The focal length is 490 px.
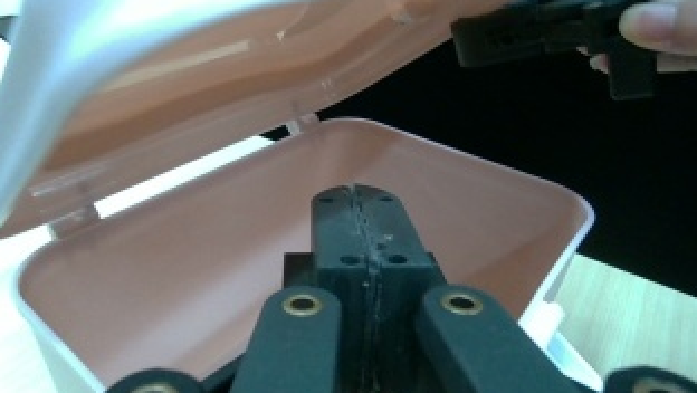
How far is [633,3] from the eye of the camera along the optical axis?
0.650 ft

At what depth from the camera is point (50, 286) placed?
17.9cm

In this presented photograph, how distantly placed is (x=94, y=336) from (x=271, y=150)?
0.13 meters

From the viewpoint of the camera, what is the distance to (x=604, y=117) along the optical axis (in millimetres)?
668

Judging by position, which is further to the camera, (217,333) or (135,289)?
(217,333)

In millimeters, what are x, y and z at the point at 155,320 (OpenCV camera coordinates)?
(-99, 63, 240)

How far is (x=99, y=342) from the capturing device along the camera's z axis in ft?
0.69

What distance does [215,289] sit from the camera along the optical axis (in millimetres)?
274

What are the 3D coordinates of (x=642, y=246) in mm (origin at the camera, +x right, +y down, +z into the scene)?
(409, 70, 708)

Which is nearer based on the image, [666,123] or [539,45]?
[539,45]

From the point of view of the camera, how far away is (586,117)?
2.229 feet

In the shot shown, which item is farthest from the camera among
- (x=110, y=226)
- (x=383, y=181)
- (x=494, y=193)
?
(x=383, y=181)

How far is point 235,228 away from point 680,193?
0.62 m

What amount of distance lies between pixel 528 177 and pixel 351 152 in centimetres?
11.0

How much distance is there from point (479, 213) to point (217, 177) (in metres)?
0.15

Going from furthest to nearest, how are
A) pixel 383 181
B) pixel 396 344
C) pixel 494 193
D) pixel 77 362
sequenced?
pixel 383 181
pixel 494 193
pixel 77 362
pixel 396 344

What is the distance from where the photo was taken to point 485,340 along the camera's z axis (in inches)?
2.47

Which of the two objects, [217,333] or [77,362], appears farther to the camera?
[217,333]

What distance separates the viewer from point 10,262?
34.9cm

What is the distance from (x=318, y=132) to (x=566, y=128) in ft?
1.70

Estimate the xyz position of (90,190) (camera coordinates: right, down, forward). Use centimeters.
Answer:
(-10.6, -0.2, 19.2)

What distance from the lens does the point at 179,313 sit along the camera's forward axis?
254 millimetres

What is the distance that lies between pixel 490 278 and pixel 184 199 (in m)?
0.18
